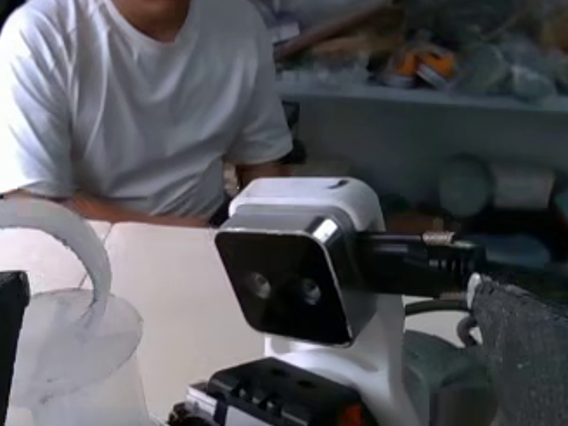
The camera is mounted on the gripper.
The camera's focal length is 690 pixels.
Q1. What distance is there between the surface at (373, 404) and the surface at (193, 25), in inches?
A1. Somewhere around 34.9 inches.

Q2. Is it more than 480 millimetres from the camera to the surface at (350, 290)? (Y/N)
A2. N

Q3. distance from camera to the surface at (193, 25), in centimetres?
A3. 101.8 centimetres from the camera.

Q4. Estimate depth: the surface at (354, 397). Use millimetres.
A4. That's 200 millimetres.

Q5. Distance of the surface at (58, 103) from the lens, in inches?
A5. 36.9 inches, roughly.

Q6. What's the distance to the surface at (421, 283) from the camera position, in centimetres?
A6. Depth: 19.1 centimetres.

